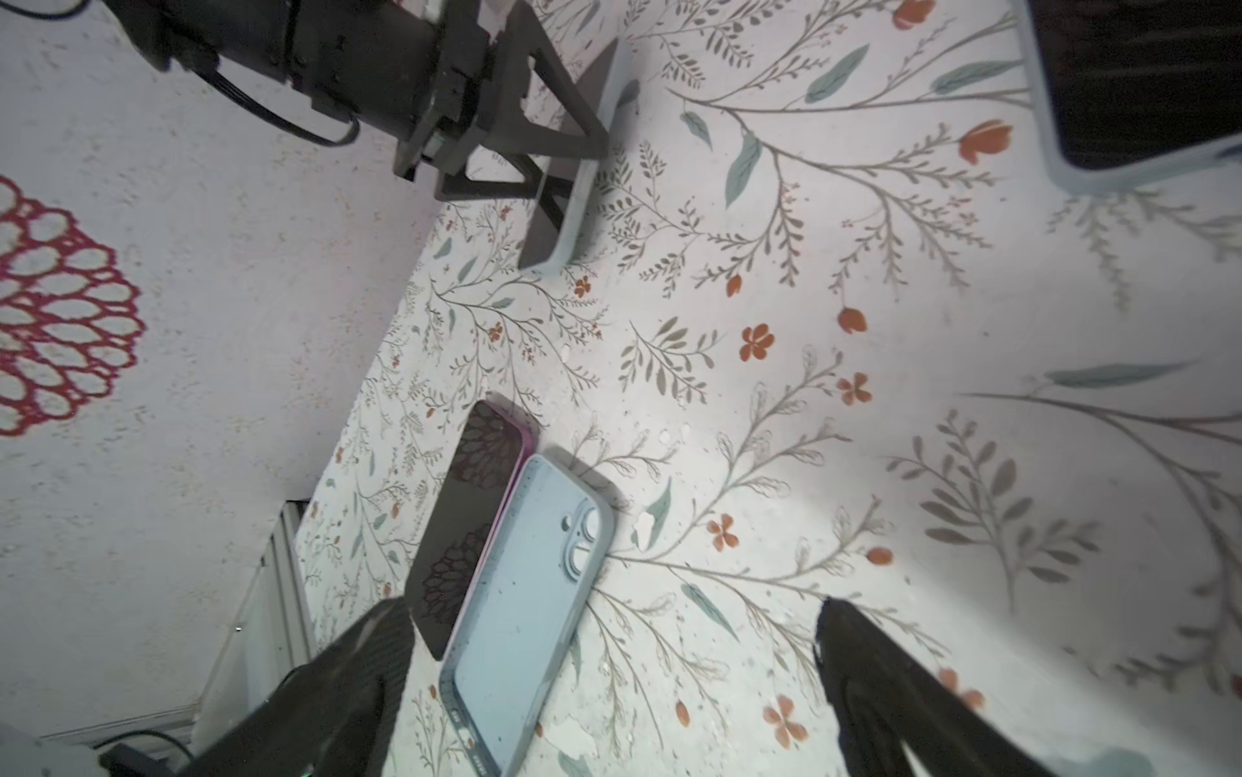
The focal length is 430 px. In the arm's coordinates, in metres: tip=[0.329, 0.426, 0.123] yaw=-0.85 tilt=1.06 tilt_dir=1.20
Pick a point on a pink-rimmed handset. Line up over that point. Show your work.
Pink-rimmed handset: at (470, 510)
Spot straight below the gripper: (781, 606)
Offset right in the picture ≈ -0.192 m
Offset up in the picture ≈ 0.050 m
Picture right, in the arm's axes = (cos(yaw), sin(yaw)) = (cos(-0.85), sin(-0.85)) = (0.660, -0.751)
Picture up, in the arm's axes = (-sin(yaw), cos(yaw)) = (0.751, 0.660)
Move = offset right × picture right + offset up × picture up = -0.192 × (0.660, -0.751) + 0.050 × (0.751, 0.660) = (-0.089, 0.177) m
Goal = tip + move = (0.329, 0.426) + (-0.089, 0.177) = (0.240, 0.603) m
Length of the move = √((-0.089)² + 0.177²) = 0.198 m
Lined up to begin with (within 0.02 m)? 0.198 ≥ 0.02, so no
